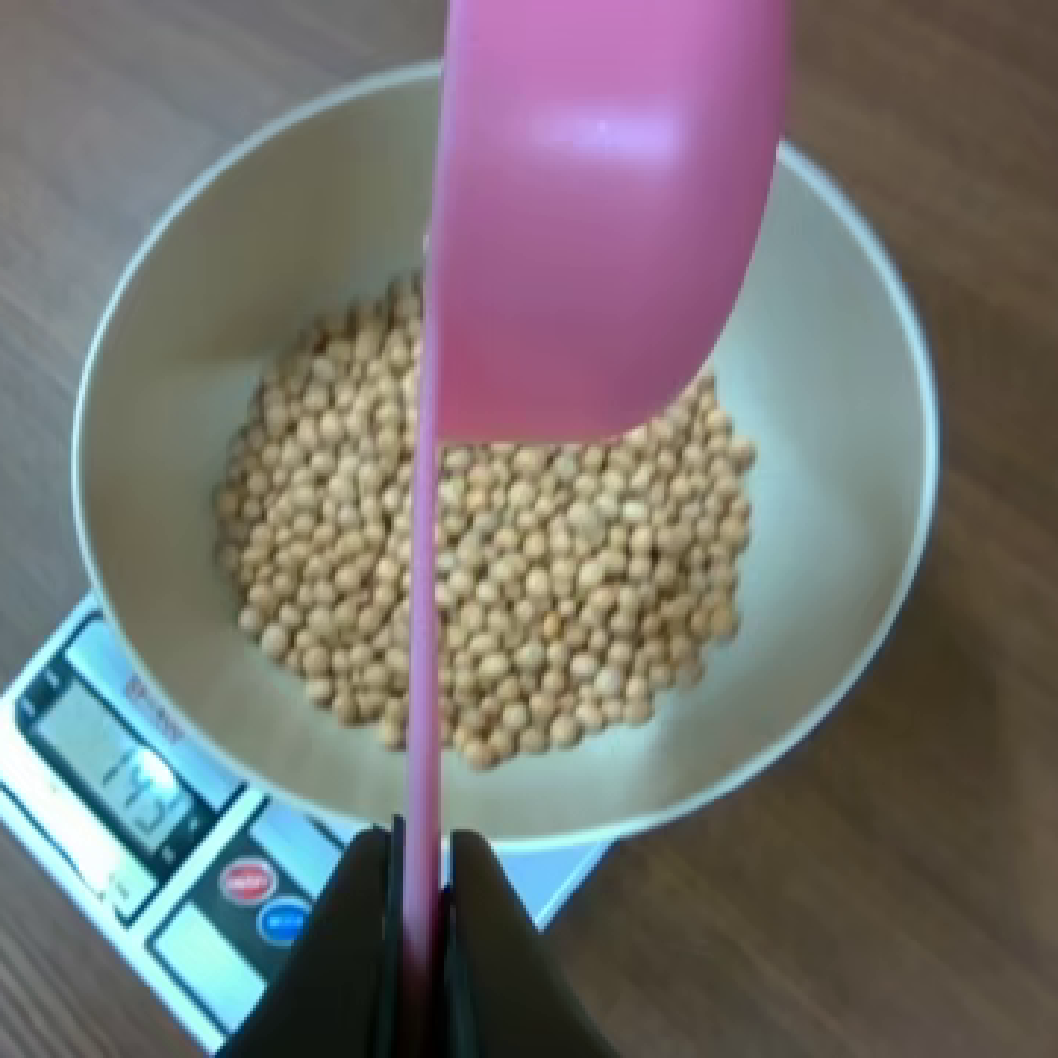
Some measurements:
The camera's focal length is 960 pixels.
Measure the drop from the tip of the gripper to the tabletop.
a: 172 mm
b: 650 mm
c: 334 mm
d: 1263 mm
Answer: a: 172 mm
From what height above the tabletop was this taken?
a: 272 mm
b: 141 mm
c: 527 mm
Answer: a: 272 mm
